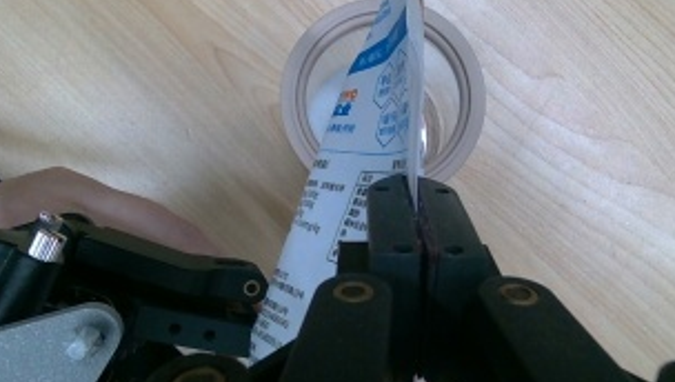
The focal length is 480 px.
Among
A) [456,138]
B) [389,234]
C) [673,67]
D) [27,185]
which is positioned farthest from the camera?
[673,67]

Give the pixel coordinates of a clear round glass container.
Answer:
[449, 87]

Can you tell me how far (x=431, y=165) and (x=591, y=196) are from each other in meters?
0.141

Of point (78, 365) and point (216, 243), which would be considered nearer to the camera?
point (78, 365)

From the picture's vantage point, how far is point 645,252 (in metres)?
0.270

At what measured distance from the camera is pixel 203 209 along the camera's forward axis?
282 mm

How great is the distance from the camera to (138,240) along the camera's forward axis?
136 mm

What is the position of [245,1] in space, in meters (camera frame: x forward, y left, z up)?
(0.282, 0.052, 0.109)

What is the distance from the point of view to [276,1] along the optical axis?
0.282 metres

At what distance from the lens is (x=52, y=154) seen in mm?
287

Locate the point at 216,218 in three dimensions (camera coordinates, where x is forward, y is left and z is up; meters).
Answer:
(0.281, 0.069, -0.016)

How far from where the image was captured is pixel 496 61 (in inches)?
10.83

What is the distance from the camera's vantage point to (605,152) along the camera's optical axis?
0.890ft

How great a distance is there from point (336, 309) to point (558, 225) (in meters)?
0.240

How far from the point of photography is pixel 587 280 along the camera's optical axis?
27.1 cm

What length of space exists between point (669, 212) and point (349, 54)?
21.5 cm

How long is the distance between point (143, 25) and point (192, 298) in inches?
7.91

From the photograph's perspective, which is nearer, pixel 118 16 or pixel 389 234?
pixel 389 234
